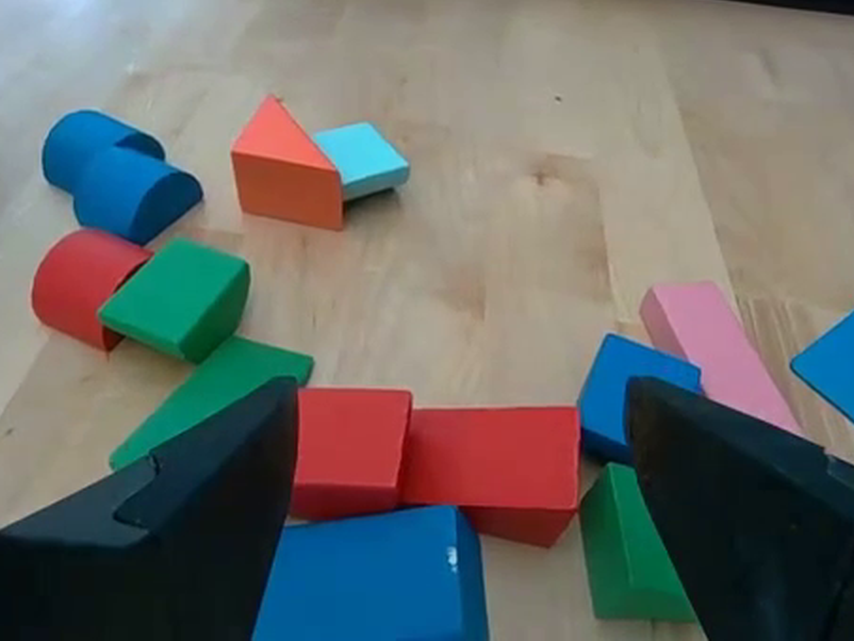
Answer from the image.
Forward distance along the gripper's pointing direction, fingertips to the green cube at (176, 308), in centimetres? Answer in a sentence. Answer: Along the tool axis, the green cube at (176, 308) sits beyond the tool tip by 7.5cm.
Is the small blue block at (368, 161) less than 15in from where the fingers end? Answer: yes
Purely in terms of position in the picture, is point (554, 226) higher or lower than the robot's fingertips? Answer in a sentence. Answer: Point (554, 226) is higher in the picture.
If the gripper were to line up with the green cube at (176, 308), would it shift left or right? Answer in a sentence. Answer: From the hand's current position, the green cube at (176, 308) is to the left.
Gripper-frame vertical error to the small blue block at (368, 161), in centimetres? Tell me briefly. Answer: The gripper should go 2.8cm up.
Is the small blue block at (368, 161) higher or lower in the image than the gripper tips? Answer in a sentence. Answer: In the image, the small blue block at (368, 161) appears higher than the gripper tips.
